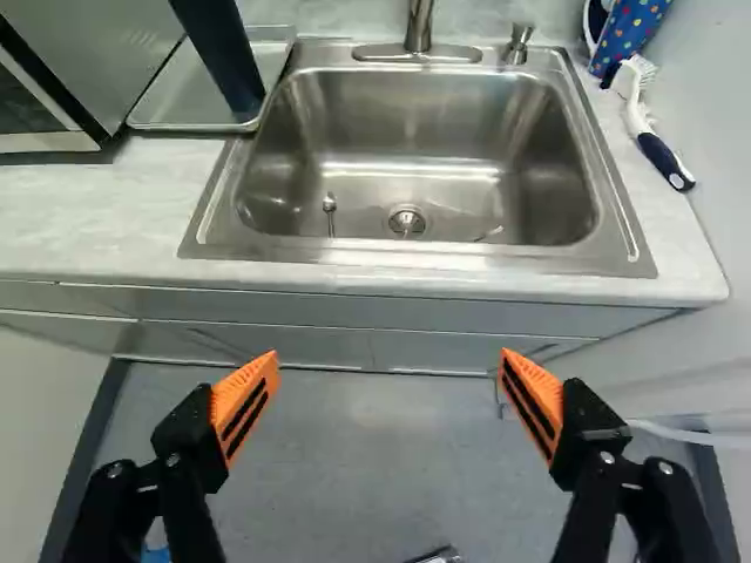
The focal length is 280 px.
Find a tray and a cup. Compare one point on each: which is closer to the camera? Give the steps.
Tray: at (177, 108), depth ~ 47.9 cm
Cup: at (221, 56), depth ~ 42.1 cm
Compare the depths: 42.1 < 47.9
Closer: cup
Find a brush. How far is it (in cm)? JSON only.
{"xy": [660, 146], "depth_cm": 42.5}
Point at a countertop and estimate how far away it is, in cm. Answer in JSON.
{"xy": [95, 224], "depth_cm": 40.4}
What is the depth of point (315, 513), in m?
0.981
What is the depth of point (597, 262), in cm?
36.5
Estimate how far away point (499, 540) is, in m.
0.942
